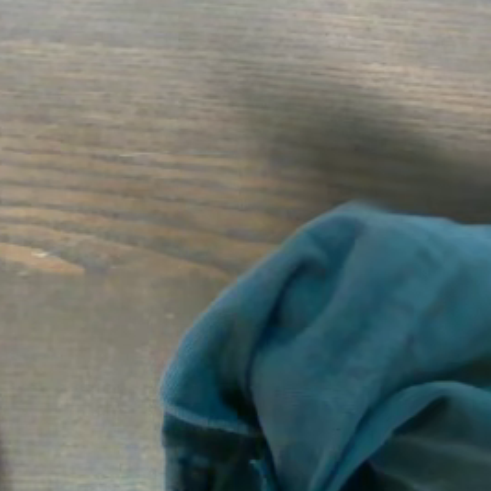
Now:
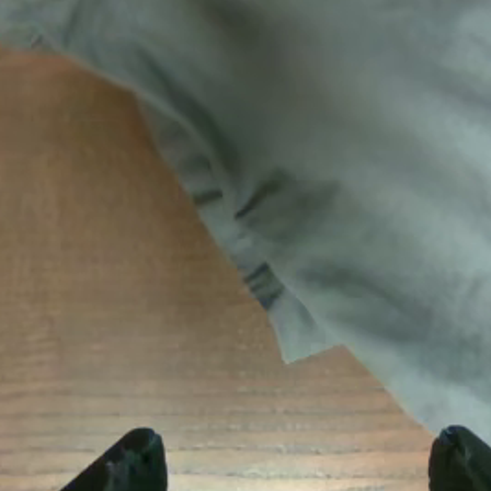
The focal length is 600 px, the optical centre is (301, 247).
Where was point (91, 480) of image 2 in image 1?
on the gripper
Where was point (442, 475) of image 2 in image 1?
on the gripper
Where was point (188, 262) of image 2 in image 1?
hidden
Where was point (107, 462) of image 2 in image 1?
on the gripper
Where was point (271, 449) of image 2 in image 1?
out of view
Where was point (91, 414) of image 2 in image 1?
out of view
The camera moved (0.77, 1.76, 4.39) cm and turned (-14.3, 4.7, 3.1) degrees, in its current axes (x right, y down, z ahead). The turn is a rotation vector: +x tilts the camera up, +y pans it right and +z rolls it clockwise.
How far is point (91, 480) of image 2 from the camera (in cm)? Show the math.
Match in image 1: it moves with the camera, so can't triangulate
Depth by eye ≈ 7.3 cm
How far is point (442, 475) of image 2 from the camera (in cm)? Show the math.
Match in image 1: it moves with the camera, so can't triangulate
Depth by eye ≈ 8.9 cm
